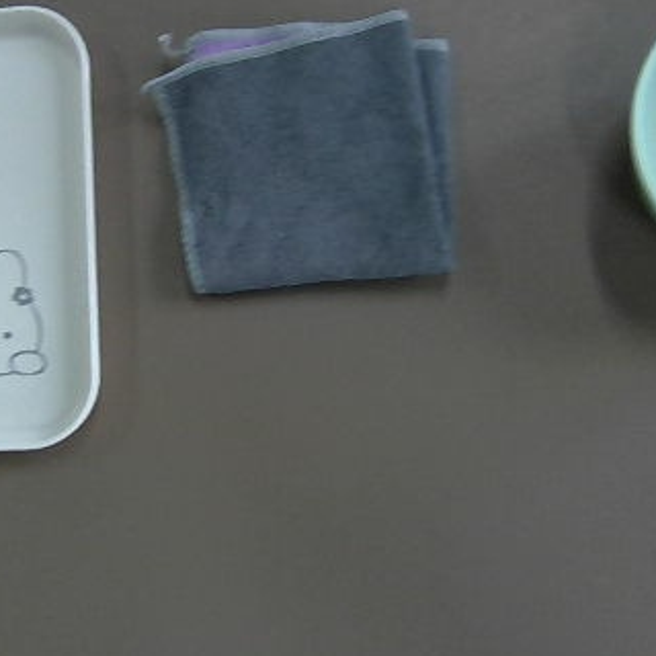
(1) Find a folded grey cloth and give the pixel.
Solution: x=306, y=152
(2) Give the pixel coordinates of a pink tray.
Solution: Pink tray not found
